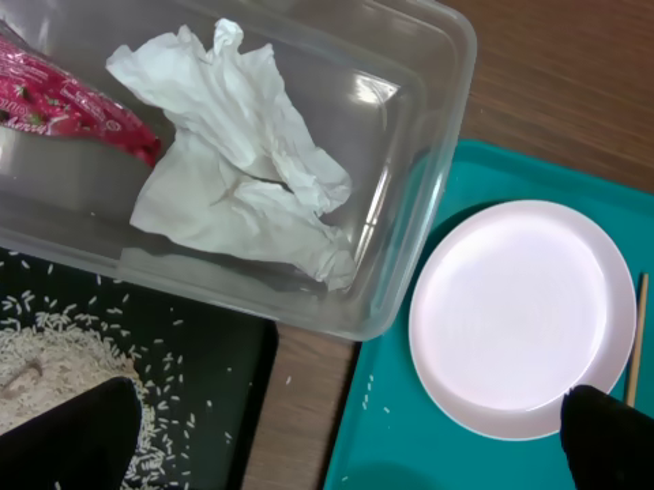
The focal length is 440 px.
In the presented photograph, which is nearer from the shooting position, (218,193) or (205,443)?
(218,193)

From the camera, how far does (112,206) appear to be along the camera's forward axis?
32.0 cm

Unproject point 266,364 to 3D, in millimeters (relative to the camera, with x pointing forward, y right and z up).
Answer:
(337, -45, -90)

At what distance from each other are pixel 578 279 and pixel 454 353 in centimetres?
12.0

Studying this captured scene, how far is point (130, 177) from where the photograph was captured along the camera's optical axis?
12.55 inches

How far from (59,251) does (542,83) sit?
37.1 centimetres

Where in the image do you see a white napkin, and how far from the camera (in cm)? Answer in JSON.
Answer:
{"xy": [236, 150], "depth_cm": 28.4}

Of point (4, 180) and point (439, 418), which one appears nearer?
point (4, 180)

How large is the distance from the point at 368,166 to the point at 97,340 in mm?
234

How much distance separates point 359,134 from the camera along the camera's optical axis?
1.088ft

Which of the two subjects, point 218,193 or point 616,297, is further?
point 616,297

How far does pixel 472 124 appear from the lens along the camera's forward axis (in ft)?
1.122

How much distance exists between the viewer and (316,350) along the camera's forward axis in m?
0.342

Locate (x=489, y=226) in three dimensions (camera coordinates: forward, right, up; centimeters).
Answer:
(33.8, 12.7, 1.4)

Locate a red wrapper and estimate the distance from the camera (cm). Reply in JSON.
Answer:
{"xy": [26, 94], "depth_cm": 29.0}

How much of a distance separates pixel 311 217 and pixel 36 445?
23.3cm

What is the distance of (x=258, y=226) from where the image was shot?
29.9cm

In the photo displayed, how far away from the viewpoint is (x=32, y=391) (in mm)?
322

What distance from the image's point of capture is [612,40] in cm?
34.8

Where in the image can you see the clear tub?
(446, 55)
